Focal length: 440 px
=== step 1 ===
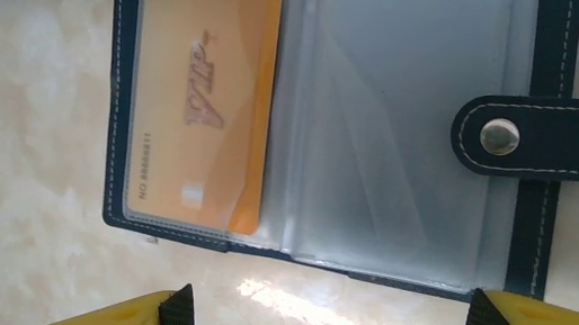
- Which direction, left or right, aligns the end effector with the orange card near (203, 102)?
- left
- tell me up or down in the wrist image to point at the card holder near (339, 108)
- up
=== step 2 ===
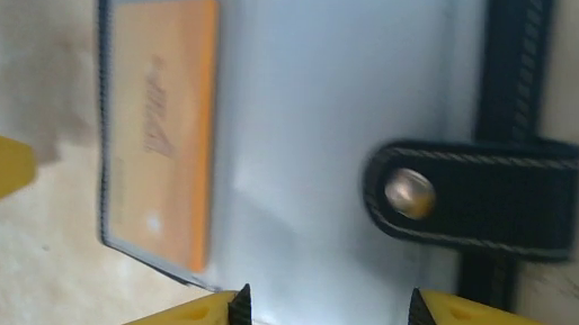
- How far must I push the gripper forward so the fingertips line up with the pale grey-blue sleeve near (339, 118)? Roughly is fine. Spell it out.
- three centimetres
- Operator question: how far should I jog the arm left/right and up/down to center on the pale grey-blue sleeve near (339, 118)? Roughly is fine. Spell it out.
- right zero centimetres and up three centimetres
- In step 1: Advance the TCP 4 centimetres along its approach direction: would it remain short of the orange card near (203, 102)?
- yes
